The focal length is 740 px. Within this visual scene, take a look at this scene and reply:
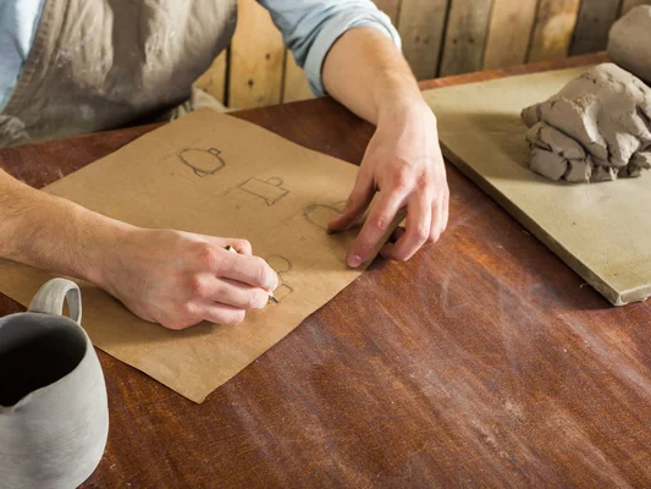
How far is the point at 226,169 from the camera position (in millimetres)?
1105

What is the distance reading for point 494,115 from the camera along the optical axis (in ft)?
4.31

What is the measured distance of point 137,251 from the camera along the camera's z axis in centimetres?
84

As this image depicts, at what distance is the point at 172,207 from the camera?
40.1 inches

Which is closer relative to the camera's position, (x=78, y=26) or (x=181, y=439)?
(x=181, y=439)

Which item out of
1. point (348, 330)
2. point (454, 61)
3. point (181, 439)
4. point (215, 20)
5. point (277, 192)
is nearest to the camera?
point (181, 439)

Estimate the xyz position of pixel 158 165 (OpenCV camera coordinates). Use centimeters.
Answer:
(-25, -12, 110)

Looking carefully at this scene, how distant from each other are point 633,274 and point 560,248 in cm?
10

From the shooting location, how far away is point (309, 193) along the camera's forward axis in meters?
1.08

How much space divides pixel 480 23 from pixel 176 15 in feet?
3.67

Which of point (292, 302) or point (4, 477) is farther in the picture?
point (292, 302)

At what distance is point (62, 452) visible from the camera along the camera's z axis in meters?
0.60

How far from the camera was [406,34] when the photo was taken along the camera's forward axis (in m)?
2.09

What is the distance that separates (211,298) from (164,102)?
69cm

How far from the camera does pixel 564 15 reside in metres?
2.23

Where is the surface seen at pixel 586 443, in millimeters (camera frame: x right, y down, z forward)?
(269, 204, 764)

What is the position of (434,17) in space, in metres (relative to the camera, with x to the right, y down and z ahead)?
(0.30, -0.64, 2.09)

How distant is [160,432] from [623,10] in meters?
2.08

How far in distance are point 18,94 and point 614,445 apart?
1041 millimetres

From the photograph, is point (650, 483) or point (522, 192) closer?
point (650, 483)

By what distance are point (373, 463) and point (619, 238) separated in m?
0.53

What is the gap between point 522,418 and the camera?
78 cm

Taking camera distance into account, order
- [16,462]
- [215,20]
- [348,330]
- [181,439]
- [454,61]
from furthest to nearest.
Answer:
[454,61], [215,20], [348,330], [181,439], [16,462]
